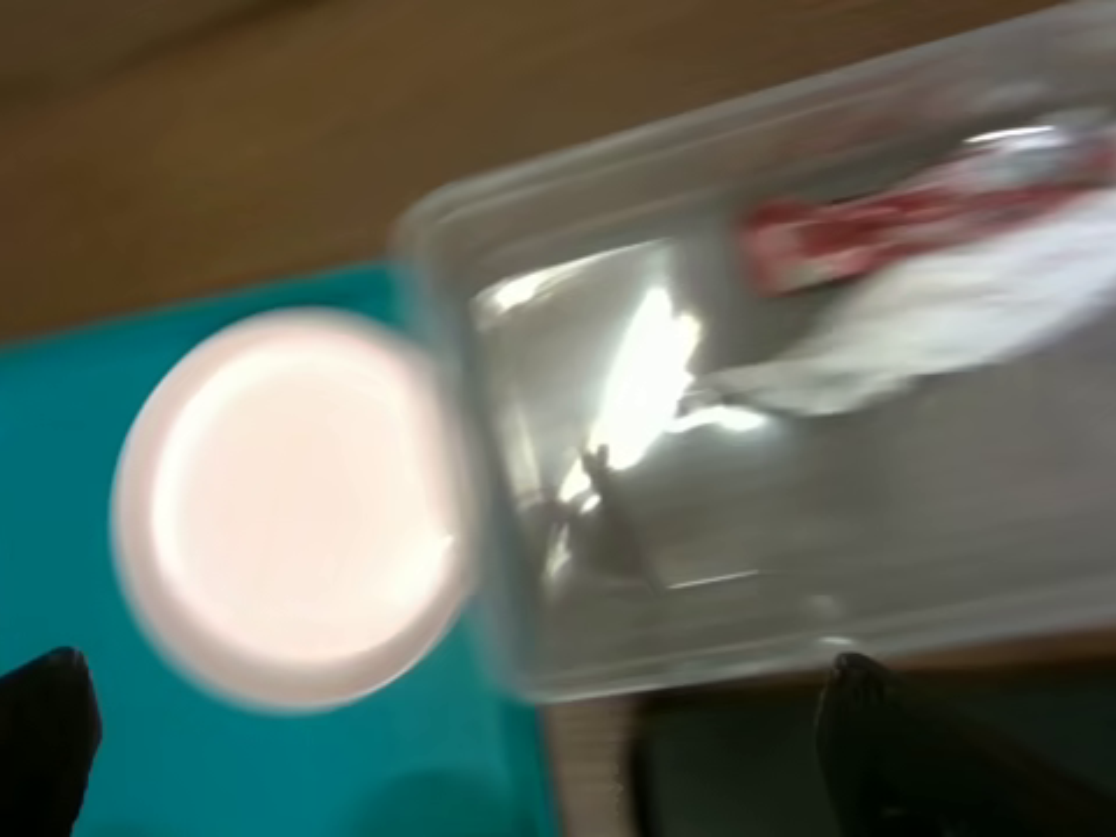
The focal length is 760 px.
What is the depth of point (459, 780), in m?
0.350
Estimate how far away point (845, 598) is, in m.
0.325
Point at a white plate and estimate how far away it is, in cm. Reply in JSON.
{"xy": [287, 510], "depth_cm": 36.0}
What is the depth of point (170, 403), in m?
0.364
